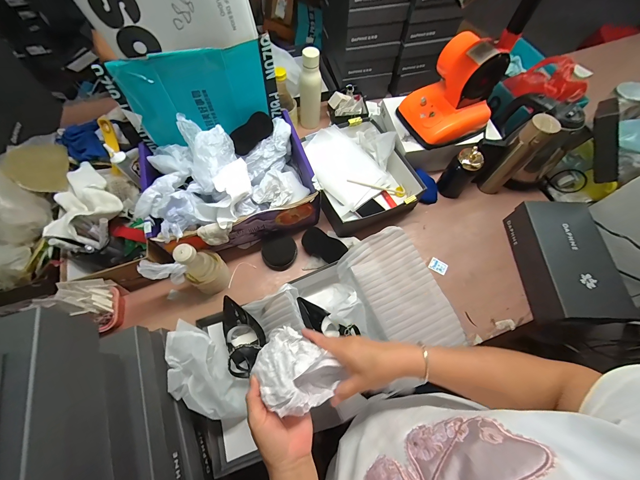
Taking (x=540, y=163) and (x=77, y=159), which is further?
(x=540, y=163)

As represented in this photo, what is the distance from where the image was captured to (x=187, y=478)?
1.483ft

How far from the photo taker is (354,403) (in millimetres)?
526

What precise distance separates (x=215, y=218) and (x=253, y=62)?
361 millimetres

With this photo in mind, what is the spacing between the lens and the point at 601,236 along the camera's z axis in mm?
655

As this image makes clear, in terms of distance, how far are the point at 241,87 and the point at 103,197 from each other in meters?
0.431

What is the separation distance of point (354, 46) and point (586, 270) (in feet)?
2.778

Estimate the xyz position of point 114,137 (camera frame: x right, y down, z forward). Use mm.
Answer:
(-528, -264, 693)

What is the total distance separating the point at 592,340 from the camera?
2.407ft

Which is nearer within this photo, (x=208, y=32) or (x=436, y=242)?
(x=208, y=32)

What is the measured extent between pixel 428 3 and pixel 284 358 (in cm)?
94.6

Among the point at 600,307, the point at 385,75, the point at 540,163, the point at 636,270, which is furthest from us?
the point at 385,75

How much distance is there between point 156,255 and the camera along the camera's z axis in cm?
61.7

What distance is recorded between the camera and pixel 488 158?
2.442ft

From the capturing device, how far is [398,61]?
2.861 feet

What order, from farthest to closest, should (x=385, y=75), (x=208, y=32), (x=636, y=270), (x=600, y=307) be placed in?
(x=385, y=75) → (x=636, y=270) → (x=600, y=307) → (x=208, y=32)

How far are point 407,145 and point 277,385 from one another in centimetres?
68.0

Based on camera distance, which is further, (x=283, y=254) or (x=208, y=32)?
(x=283, y=254)

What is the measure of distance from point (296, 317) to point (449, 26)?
0.901 meters

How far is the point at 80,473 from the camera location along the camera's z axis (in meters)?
0.283

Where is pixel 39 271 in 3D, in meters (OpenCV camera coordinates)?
(-0.604, 0.069, 0.580)

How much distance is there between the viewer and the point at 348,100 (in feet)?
2.873

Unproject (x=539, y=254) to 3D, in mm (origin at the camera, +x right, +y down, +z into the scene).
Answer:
(528, 36, 651)
